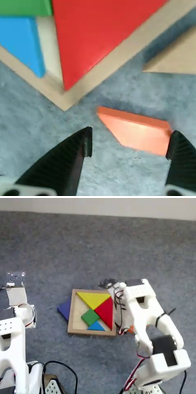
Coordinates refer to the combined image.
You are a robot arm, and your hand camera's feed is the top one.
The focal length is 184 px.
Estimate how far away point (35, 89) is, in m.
0.127
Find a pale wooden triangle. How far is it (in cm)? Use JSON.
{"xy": [191, 61], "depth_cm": 9.0}
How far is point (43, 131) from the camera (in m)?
0.150
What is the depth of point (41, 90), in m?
0.118
